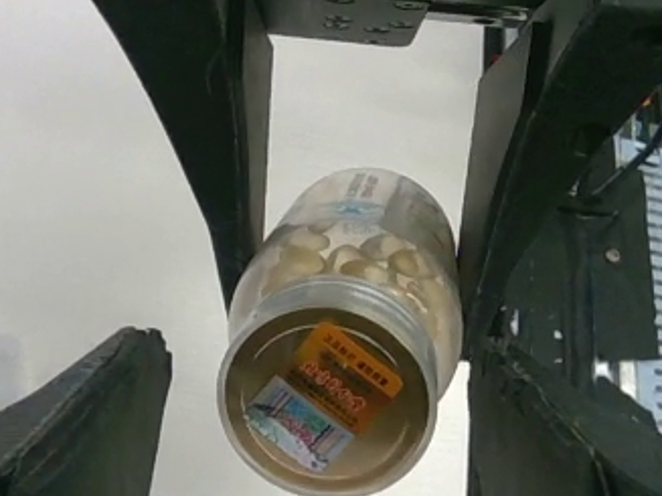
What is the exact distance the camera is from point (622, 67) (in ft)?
0.44

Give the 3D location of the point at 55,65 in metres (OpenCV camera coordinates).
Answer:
(-0.183, -0.121, 0.528)

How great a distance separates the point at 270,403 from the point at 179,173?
385mm

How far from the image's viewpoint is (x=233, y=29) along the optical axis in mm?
144

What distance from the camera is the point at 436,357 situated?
14.7 centimetres

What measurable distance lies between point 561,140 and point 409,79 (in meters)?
0.43

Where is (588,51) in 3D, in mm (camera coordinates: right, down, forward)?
(42, -32, 130)

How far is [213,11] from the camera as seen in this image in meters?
0.13

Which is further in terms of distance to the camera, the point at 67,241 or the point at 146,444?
the point at 67,241

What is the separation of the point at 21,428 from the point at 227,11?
7.8 centimetres

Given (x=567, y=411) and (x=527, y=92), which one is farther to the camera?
(x=527, y=92)

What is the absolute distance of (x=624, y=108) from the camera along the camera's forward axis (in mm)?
146

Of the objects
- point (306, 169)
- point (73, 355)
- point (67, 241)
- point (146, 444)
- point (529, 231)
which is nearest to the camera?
point (146, 444)

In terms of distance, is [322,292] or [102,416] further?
[322,292]

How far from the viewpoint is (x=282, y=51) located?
56.5 centimetres

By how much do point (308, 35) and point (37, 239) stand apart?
0.32 metres

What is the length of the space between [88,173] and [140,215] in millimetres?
44

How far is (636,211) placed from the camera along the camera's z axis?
1.814 feet

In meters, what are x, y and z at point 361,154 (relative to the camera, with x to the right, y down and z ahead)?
(0.020, -0.063, 0.538)

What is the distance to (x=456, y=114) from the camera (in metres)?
0.57

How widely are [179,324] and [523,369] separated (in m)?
0.36

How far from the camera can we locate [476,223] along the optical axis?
0.19 m

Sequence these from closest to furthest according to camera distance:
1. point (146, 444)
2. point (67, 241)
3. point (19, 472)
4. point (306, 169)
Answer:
1. point (19, 472)
2. point (146, 444)
3. point (67, 241)
4. point (306, 169)
